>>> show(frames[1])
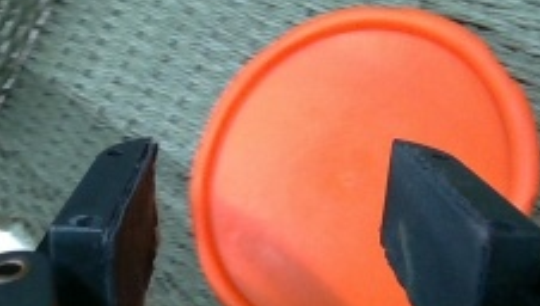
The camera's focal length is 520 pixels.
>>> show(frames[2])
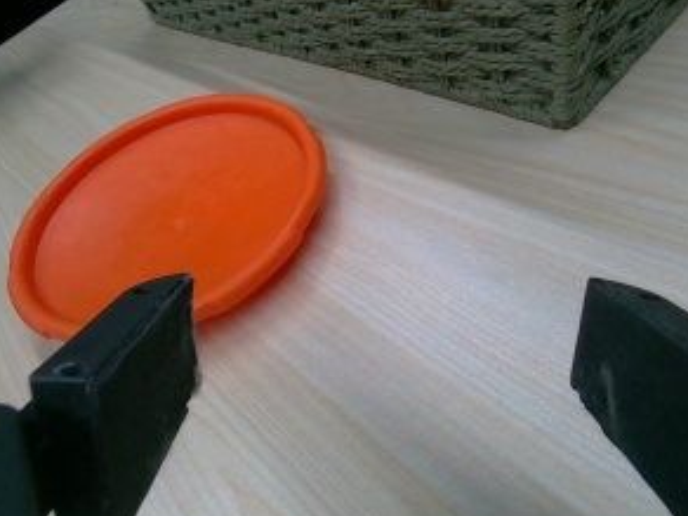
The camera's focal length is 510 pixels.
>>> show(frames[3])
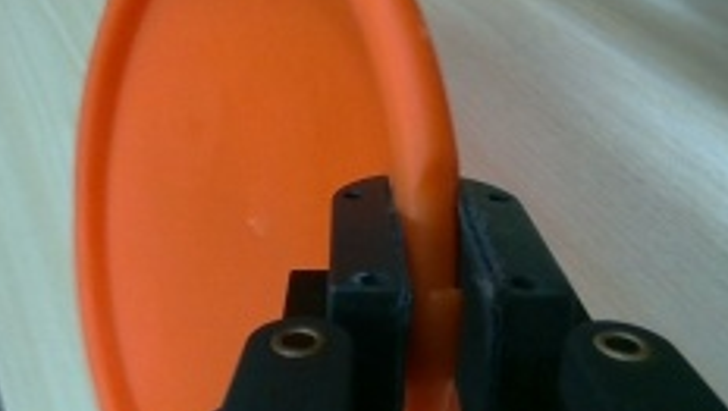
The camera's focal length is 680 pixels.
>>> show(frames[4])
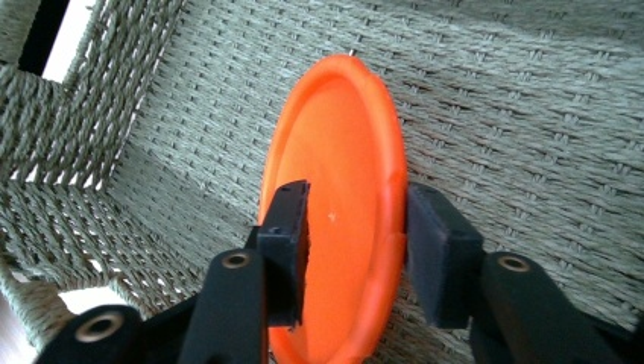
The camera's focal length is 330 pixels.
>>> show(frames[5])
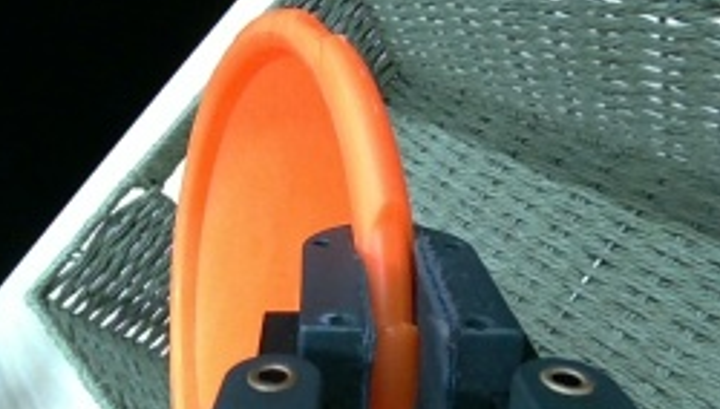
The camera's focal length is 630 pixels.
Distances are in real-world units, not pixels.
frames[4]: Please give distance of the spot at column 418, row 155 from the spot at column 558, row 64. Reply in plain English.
In the real scene, the spot at column 418, row 155 and the spot at column 558, row 64 are separated by 80 millimeters, point to point.

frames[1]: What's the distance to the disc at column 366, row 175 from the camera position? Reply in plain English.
Looking through the camera, the disc at column 366, row 175 is about 221 millimeters away.

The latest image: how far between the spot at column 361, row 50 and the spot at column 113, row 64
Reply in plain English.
A straight line from the spot at column 361, row 50 to the spot at column 113, row 64 would be 898 millimeters long.

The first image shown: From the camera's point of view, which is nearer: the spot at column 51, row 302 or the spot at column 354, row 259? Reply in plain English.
Of the spot at column 51, row 302 and the spot at column 354, row 259, the shallower in depth is the spot at column 51, row 302.

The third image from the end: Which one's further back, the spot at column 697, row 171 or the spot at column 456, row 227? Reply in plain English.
Ranking the spot at column 697, row 171 and the spot at column 456, row 227 by depth, the farther comes out as the spot at column 697, row 171.

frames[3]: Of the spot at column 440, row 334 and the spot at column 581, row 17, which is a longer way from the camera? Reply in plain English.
Of the spot at column 440, row 334 and the spot at column 581, row 17, the one with the larger depth is the spot at column 581, row 17.

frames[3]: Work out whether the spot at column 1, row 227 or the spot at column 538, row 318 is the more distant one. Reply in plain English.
Of the spot at column 1, row 227 and the spot at column 538, row 318, the camera is farther from the spot at column 1, row 227.

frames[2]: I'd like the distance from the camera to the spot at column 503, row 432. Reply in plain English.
In camera coordinates, the spot at column 503, row 432 has a depth of 143 millimeters.

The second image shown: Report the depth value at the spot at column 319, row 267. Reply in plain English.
The camera is separated from the spot at column 319, row 267 by 203 millimeters.

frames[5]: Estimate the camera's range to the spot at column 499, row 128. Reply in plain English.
From where the picture was taken, the spot at column 499, row 128 is about 380 millimeters away.

